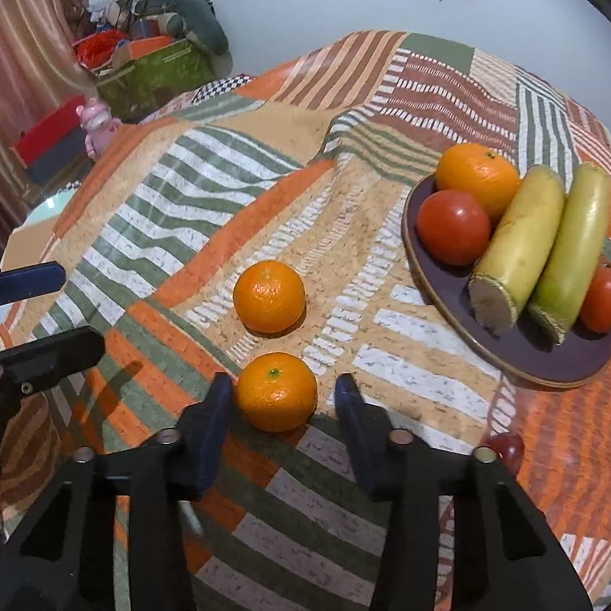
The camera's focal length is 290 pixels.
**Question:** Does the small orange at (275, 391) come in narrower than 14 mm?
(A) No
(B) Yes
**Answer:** (A)

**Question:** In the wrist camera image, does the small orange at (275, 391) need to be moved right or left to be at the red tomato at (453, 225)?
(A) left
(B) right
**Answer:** (B)

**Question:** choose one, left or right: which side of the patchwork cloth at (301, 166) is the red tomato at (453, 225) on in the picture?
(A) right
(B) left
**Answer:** (A)

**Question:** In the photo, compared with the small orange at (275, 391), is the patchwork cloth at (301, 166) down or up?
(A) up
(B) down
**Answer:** (A)

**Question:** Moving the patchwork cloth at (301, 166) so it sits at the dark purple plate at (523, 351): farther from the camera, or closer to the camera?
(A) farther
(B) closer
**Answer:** (B)

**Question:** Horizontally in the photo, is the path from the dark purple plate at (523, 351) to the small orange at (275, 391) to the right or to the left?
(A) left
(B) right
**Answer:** (A)

